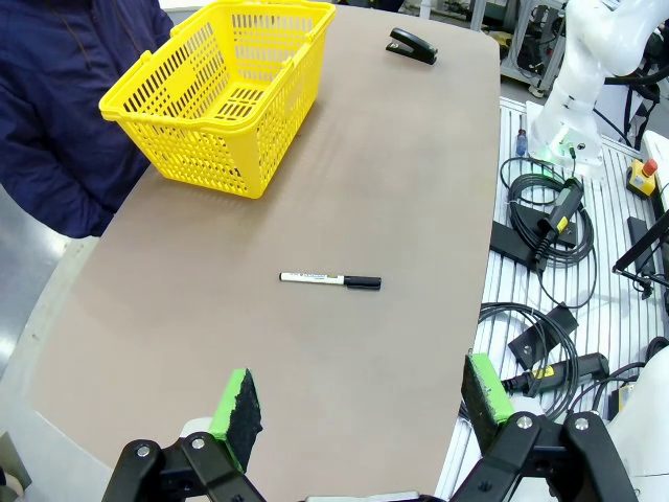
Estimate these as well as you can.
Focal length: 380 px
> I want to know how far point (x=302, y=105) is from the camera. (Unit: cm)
61.0 centimeters.
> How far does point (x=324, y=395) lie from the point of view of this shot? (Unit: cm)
Roughly 43.8 centimeters.
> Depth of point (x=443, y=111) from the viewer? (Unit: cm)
Roughly 68.6 centimeters from the viewpoint.
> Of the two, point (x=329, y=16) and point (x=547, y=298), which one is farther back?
Point (x=547, y=298) is more distant.
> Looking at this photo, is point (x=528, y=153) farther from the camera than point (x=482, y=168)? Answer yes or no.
yes
